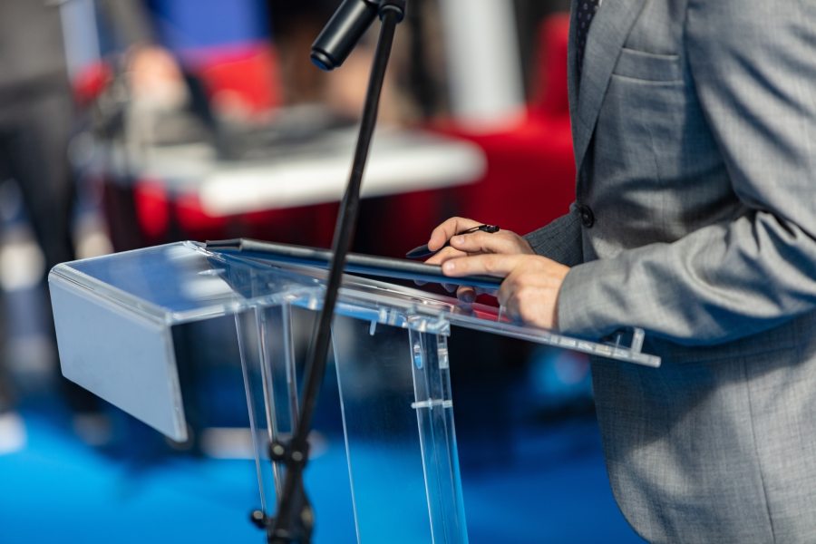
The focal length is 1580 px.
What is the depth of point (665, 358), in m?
1.840
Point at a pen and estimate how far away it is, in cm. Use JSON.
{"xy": [429, 253], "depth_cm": 201.7}
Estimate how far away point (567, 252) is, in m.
2.079
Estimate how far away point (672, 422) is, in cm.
186.3
